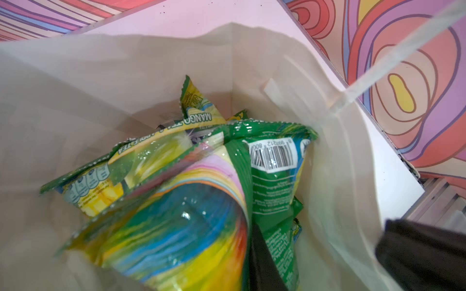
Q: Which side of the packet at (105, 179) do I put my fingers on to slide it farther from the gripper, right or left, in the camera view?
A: right
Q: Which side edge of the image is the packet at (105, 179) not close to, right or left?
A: right
